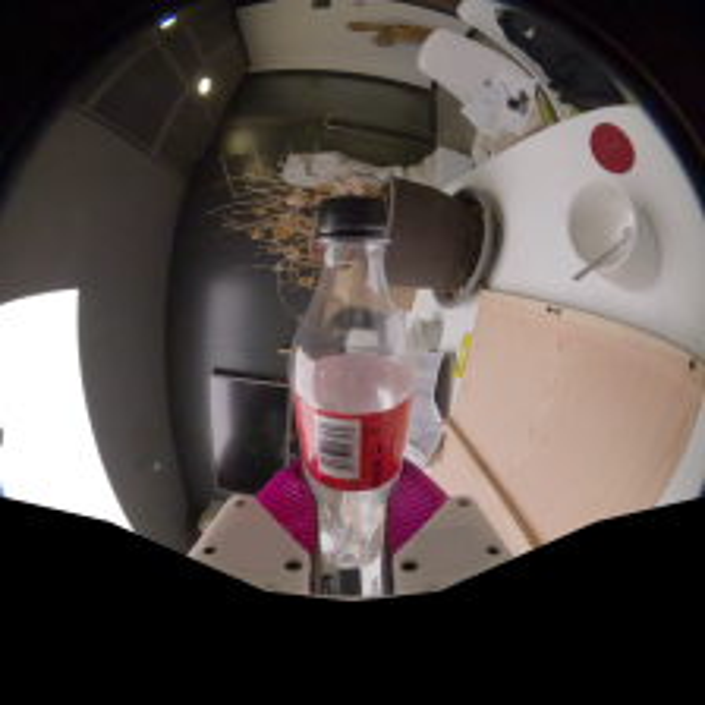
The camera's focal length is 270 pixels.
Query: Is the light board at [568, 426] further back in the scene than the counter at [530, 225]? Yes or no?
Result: no
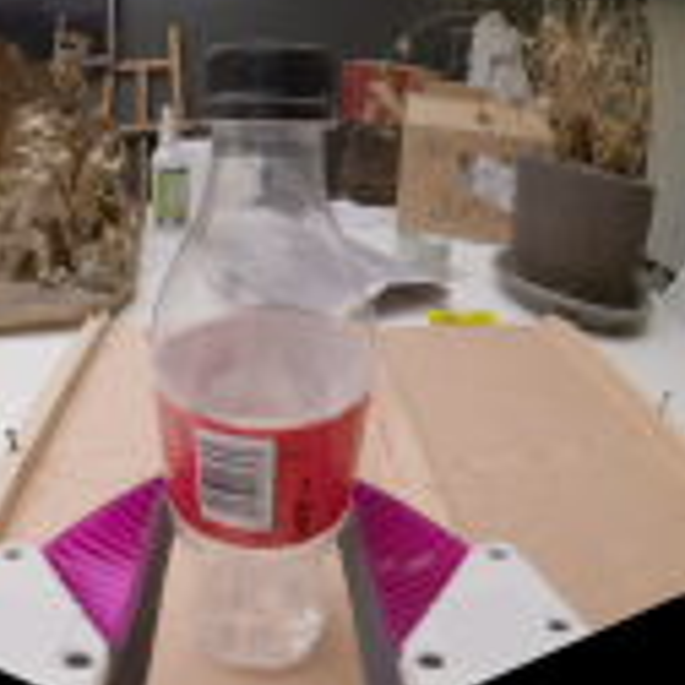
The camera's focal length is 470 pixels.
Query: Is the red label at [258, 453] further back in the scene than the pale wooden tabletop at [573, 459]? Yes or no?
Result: no
